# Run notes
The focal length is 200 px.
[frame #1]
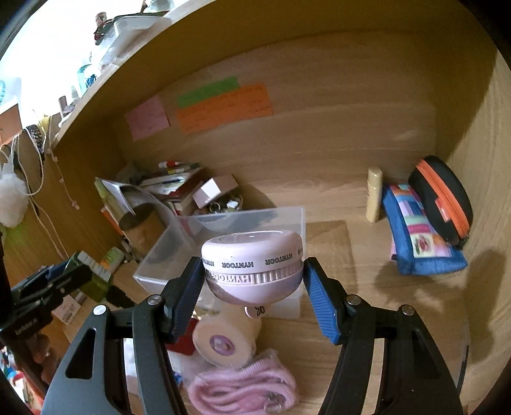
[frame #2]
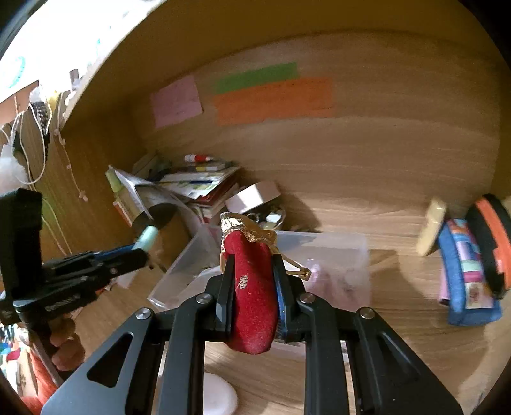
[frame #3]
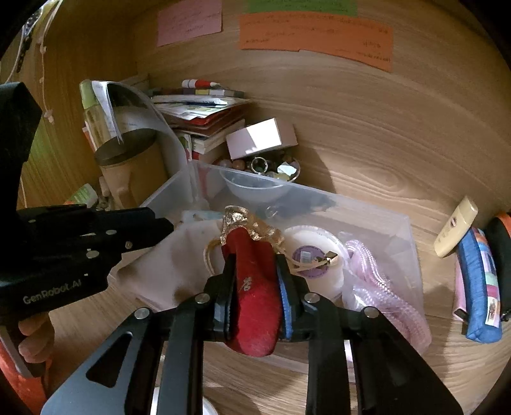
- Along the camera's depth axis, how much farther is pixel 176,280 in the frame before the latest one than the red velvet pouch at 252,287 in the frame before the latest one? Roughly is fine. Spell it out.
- one hundred seventy-five millimetres
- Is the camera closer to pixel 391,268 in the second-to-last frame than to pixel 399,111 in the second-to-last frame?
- no
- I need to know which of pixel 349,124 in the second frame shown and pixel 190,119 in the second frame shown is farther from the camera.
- pixel 190,119 in the second frame shown
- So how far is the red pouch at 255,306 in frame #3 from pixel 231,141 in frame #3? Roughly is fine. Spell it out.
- two hundred nine millimetres
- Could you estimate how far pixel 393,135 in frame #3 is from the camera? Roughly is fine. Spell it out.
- one hundred ninety-five millimetres
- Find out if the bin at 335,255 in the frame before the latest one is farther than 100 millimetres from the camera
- yes
